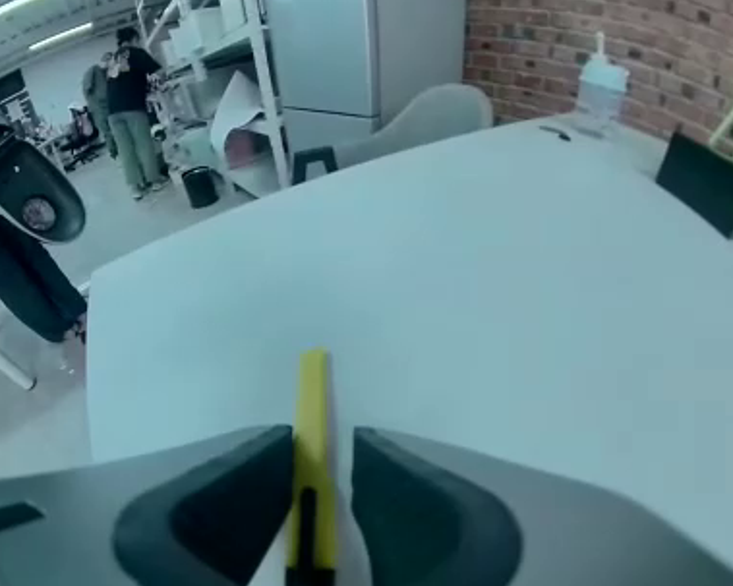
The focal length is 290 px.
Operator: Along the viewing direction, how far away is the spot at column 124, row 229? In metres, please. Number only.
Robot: 1.78
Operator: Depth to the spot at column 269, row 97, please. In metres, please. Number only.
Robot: 1.04
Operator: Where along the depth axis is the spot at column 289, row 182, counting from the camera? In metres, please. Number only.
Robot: 1.31
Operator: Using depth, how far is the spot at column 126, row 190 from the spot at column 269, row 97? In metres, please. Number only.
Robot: 2.48
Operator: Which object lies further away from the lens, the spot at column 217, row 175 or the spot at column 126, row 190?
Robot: spot at column 126, row 190
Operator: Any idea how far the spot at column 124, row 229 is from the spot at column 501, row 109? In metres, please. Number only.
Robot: 2.54
